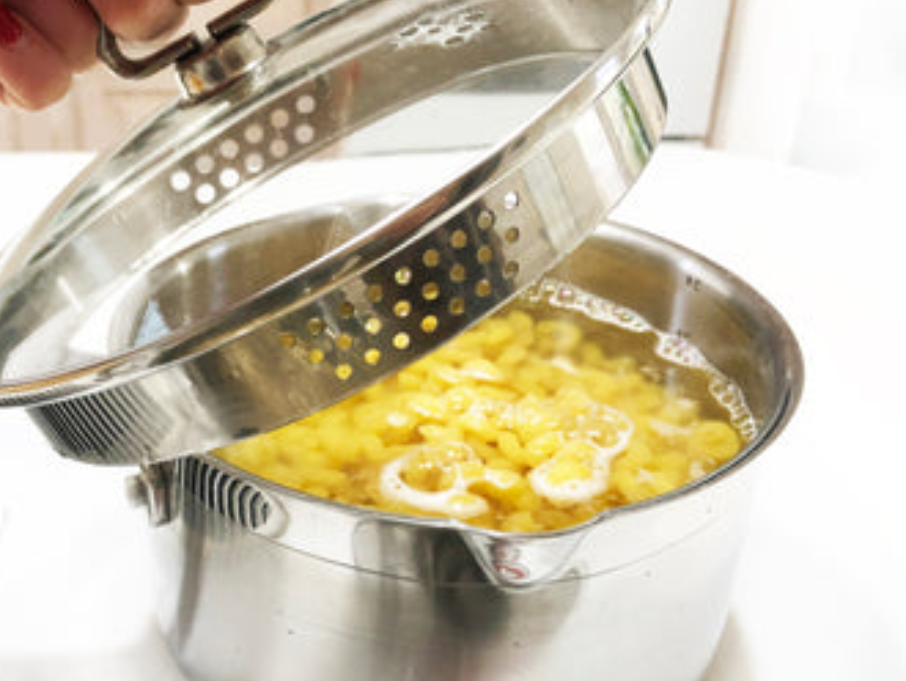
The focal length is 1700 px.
What is the depth value of the lid handle located at (215, 34)?
1. 2.352 m
2. 0.486 m
3. 1.069 m
4. 0.221 m
2.

i need the depth for the stainless steel saucepan located at (459, 591)
1. 0.263 m
2. 0.403 m
3. 0.172 m
2.

Could you estimate how far the point at (520, 481) is from the camera?
1. 0.181 m
2. 0.290 m
3. 0.466 m
3.

